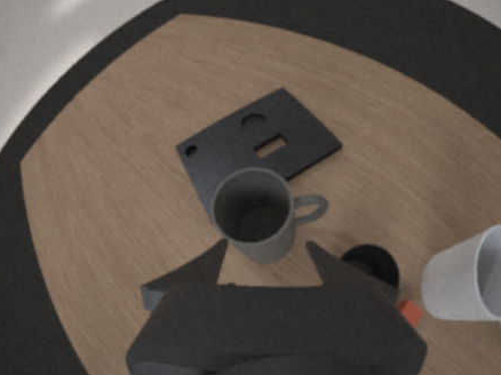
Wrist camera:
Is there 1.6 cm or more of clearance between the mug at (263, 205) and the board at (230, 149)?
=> No
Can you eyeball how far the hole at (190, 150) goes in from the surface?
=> About 1.1 cm
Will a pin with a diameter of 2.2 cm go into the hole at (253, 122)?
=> Yes
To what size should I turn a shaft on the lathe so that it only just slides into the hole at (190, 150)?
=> About 2.1 cm
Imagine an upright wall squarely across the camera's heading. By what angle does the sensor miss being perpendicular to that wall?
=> About 29 degrees
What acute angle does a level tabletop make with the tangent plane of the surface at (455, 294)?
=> About 90 degrees
